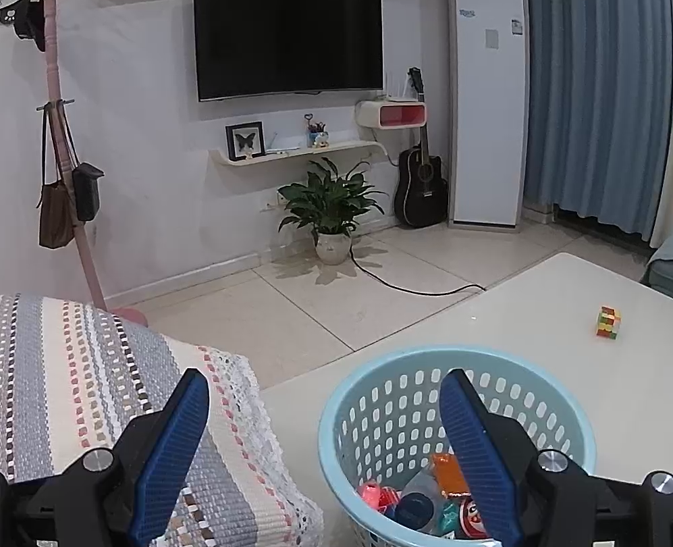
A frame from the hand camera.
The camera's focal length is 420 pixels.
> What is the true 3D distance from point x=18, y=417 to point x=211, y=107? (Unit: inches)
I'd say 70.1 in.
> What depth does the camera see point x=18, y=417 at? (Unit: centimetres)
Close to 24.5 cm.
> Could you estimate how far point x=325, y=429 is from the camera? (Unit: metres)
Roughly 0.354 m from the viewpoint.
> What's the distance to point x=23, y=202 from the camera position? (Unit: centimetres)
The depth is 139.4 cm.
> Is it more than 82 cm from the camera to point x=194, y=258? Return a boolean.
true
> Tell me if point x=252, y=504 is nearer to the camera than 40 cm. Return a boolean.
true
